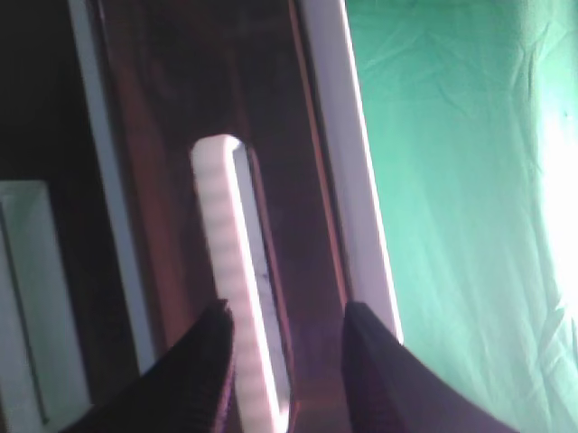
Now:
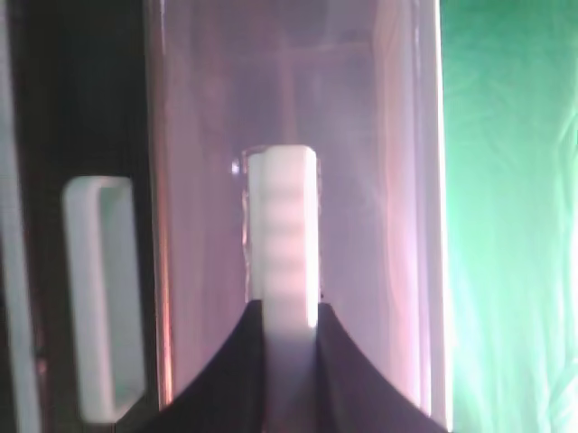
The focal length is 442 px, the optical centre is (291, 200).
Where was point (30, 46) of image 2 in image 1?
out of view
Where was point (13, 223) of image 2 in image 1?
out of view
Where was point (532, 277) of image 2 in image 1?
[502, 228]
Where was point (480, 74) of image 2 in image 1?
[422, 30]
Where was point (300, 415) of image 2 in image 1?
moved
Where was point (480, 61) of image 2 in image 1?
[420, 17]
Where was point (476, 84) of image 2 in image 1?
[420, 40]
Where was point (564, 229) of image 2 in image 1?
[528, 175]
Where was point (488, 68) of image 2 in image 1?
[429, 22]
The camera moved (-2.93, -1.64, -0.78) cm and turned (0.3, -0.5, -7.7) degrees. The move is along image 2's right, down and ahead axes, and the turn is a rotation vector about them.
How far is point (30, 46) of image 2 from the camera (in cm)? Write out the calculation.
Same point in image 1: out of view, so can't triangulate
Estimated depth ≈ 21.3 cm
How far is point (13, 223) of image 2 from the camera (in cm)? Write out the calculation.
Same point in image 1: out of view, so can't triangulate
Estimated depth ≈ 21.9 cm
